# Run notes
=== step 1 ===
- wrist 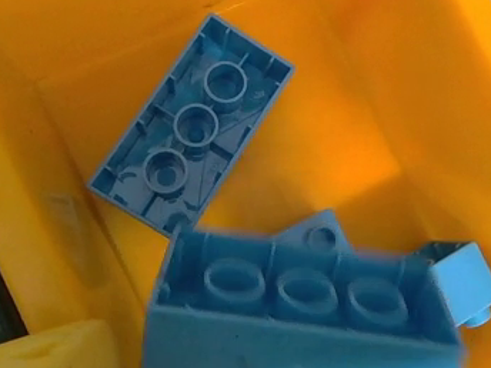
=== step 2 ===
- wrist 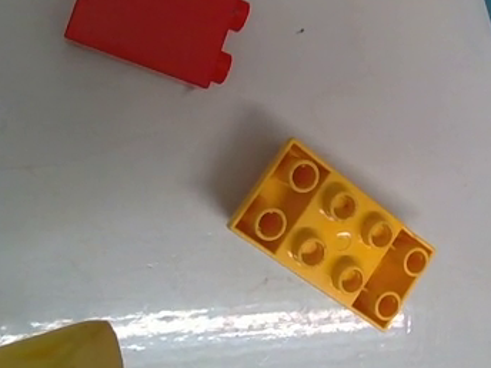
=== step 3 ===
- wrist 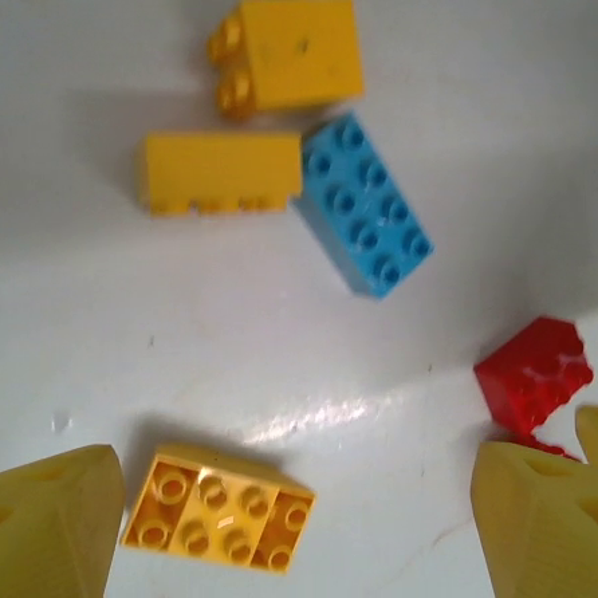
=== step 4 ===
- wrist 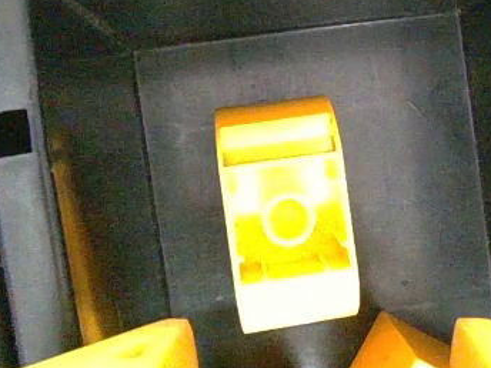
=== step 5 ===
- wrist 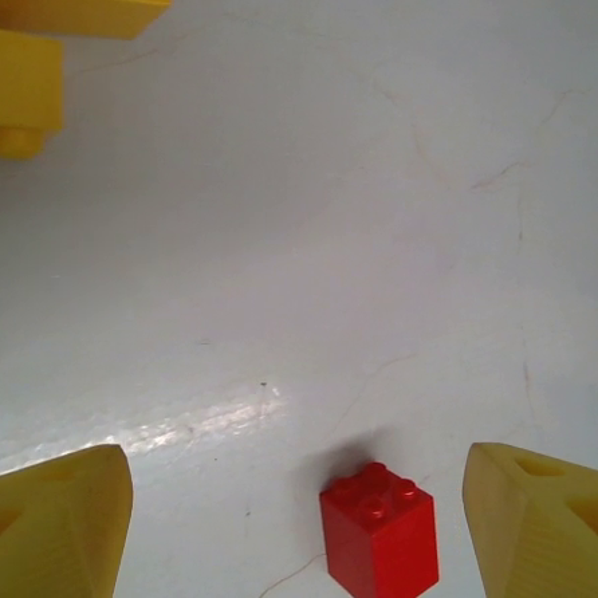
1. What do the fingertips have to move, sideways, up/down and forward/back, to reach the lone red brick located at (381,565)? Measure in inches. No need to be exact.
right 1 inch, down 4 inches, forward 2 inches
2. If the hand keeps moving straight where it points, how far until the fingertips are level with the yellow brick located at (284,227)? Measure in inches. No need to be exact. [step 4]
2 inches
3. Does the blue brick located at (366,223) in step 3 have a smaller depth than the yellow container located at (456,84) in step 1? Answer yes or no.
no
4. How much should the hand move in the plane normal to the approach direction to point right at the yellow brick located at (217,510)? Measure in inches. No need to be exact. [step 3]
left 1 inch, down 3 inches
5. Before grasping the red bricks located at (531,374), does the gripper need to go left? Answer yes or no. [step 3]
no
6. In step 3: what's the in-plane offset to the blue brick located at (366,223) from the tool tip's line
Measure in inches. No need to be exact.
right 1 inch, up 0 inches
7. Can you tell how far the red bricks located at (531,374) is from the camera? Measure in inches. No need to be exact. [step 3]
9 inches
